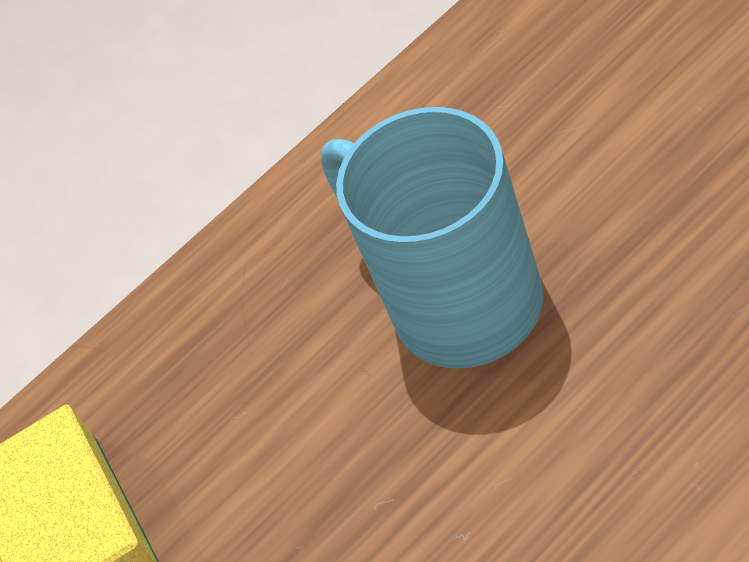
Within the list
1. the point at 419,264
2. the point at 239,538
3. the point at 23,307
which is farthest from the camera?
the point at 23,307

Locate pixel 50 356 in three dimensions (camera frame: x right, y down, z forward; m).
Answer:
(-0.382, 0.089, 1.864)

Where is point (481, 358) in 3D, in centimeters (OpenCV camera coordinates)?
(4.9, 3.6, 72.8)

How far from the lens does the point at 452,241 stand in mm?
659

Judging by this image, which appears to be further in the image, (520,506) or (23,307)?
(23,307)

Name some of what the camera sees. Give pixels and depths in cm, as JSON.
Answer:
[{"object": "mug", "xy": [455, 268], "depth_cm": 67.3}]

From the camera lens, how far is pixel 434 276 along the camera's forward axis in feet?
2.22

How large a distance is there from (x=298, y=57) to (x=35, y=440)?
136.7cm

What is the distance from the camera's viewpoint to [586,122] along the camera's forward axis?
2.625ft

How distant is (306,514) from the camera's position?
2.332ft

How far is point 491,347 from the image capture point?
724mm

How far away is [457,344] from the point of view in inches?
28.26

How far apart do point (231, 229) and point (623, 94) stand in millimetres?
213

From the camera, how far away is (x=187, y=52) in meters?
2.10

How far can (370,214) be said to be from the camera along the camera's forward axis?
2.359ft

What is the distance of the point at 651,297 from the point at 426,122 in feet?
0.44

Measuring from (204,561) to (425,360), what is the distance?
13.7cm

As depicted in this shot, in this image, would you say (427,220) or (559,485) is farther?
(427,220)
